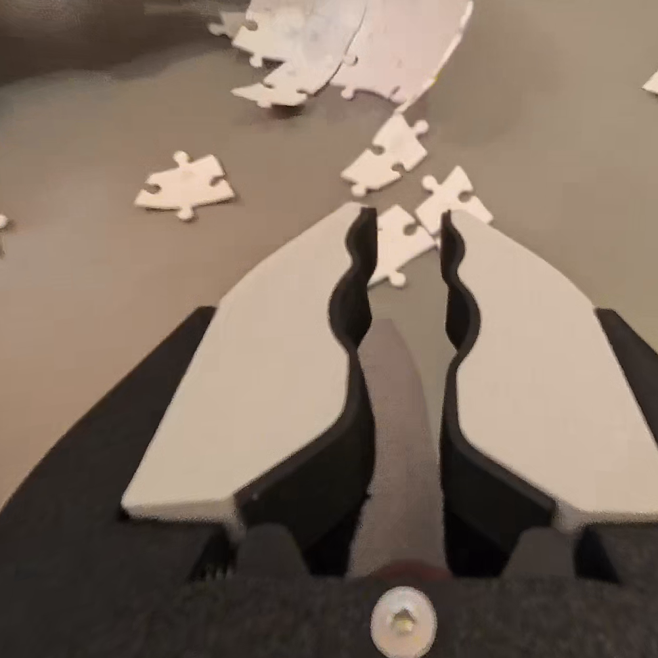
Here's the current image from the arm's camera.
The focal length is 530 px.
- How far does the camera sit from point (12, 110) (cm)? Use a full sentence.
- Relative to the camera, point (12, 110) sits at a depth of 26.6 cm.
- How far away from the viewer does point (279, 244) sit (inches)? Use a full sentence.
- Seen from the camera, point (279, 244) lies at a depth of 8.4 in.
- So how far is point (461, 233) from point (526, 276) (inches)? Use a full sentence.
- The Euclidean distance from point (461, 233) to point (526, 276) measures 0.7 in.
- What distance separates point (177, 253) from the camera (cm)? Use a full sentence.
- In this image, the depth of point (177, 253) is roughly 22.0 cm.
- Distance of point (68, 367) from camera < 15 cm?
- No.
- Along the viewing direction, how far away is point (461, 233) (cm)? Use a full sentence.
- The camera is separated from point (461, 233) by 10.9 cm.
